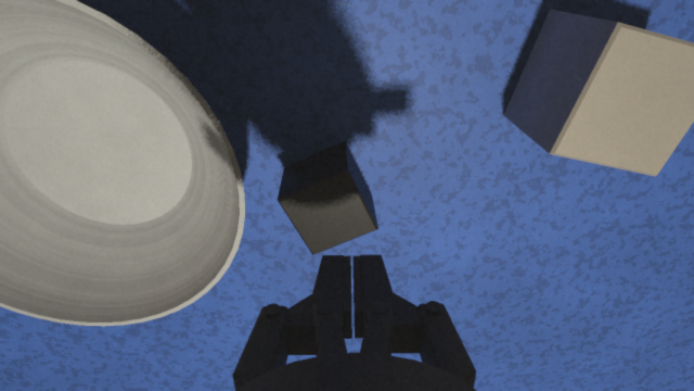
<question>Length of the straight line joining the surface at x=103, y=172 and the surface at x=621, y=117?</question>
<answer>239 mm</answer>
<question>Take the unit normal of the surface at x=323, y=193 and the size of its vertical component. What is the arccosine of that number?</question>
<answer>0 deg</answer>
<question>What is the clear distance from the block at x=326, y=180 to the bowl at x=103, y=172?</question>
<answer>16 mm</answer>
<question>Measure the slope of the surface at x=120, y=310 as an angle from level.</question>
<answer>65 deg</answer>
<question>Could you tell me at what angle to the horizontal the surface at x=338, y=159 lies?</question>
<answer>90 deg</answer>
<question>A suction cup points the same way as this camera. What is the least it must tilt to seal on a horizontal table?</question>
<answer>30 deg</answer>
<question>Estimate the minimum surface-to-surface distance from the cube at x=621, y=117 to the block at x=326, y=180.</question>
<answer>79 mm</answer>
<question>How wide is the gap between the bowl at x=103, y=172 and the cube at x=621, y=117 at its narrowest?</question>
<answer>127 mm</answer>
